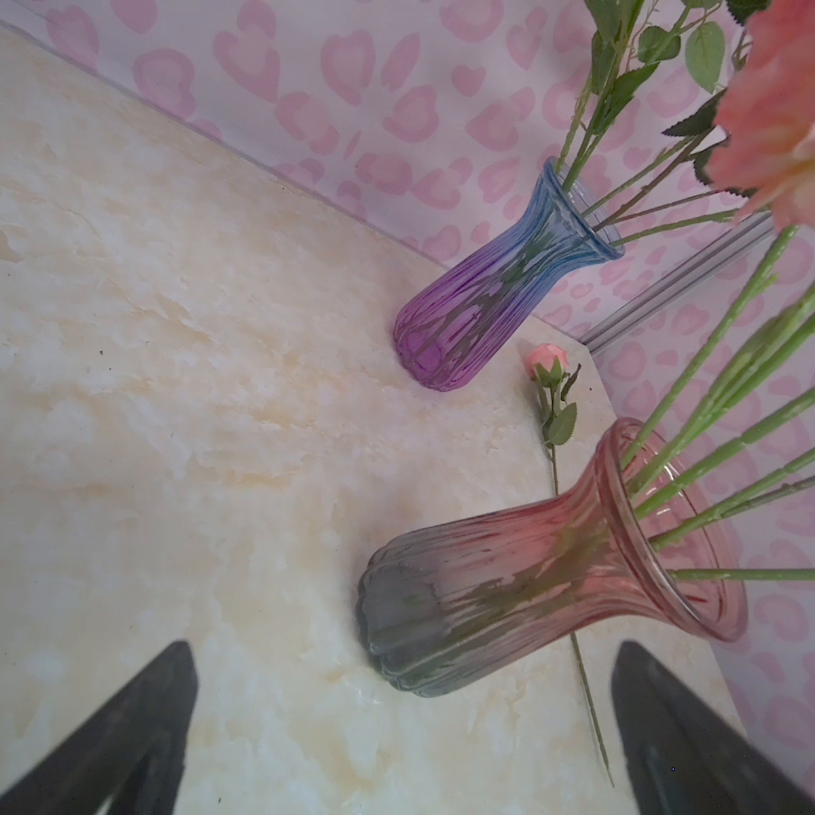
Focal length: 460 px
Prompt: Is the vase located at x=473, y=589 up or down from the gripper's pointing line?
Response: The gripper should go down.

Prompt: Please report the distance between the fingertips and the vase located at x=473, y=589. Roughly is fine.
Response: My estimate: 183 mm.

